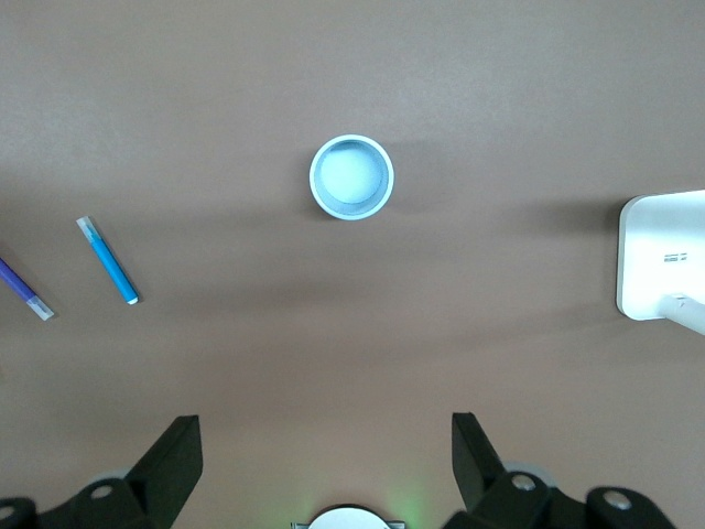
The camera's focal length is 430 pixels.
Which one's nearer, pixel (x=283, y=386) or pixel (x=94, y=94)?
pixel (x=94, y=94)
is pixel (x=396, y=272) further away than 90 centimeters from cam
Return a boolean.
false
Depth reading at pixel (x=84, y=97) in centimetres? No need to be exact. Leave out the unit.
53
Please report the distance between the lens and pixel (x=99, y=101). Answer in centimetres. No need to be exact. Leave out the unit.
53
Give the 3D distance separating pixel (x=99, y=101) and pixel (x=539, y=209). Answer in centimetres. No need to be exact. Leave out the unit.
57
Let me check the distance from pixel (x=94, y=94) to pixel (x=427, y=129). Answer in centimetres. No need to be exact. Leave out the unit.
42
Determine whether pixel (x=427, y=129) is positioned at a distance of less than 27 centimeters from the camera. Return a boolean.
false
